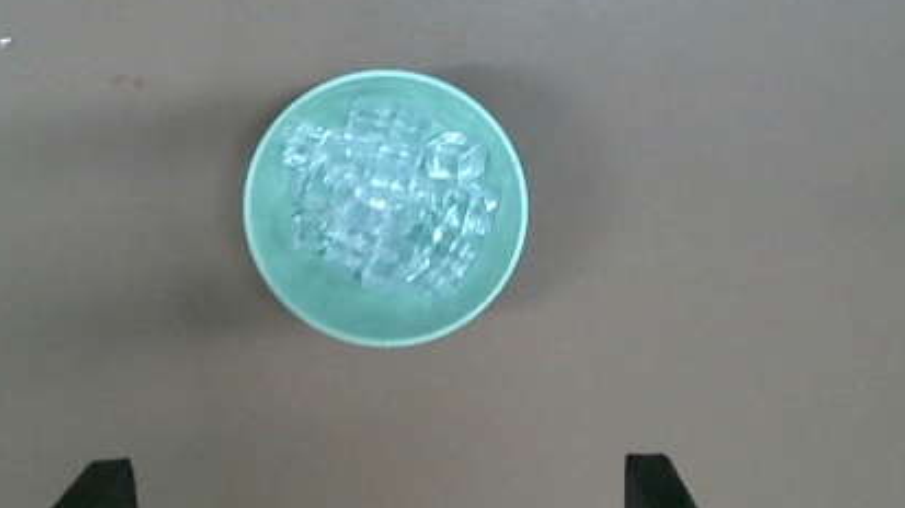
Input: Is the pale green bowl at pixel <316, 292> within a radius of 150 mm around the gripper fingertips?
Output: nope
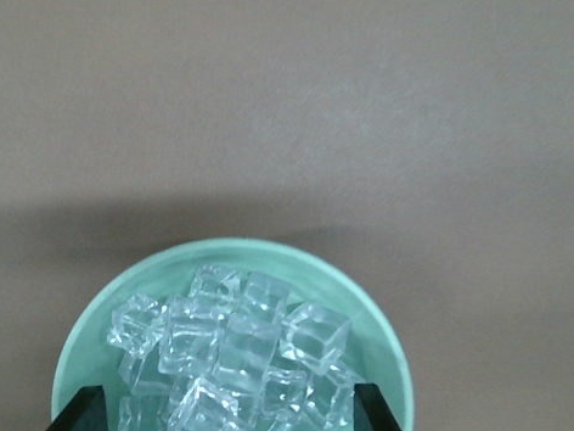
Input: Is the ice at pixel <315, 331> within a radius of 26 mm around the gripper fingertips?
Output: nope
